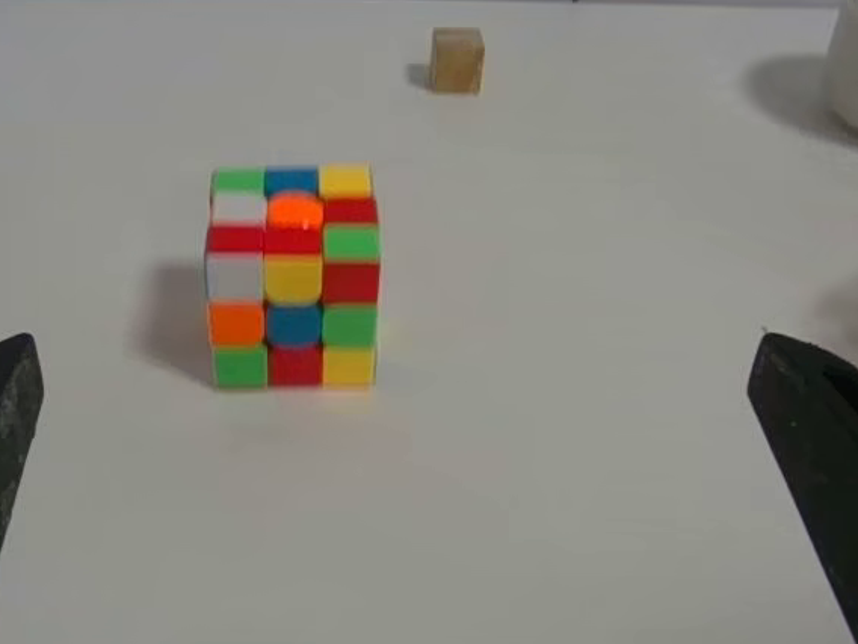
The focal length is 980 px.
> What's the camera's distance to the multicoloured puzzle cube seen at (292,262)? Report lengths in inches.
11.9in.
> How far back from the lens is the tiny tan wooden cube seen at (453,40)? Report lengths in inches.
19.7in.
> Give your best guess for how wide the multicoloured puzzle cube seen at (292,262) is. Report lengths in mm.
54mm.
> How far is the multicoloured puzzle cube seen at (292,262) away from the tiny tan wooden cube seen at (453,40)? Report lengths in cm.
25.3cm.
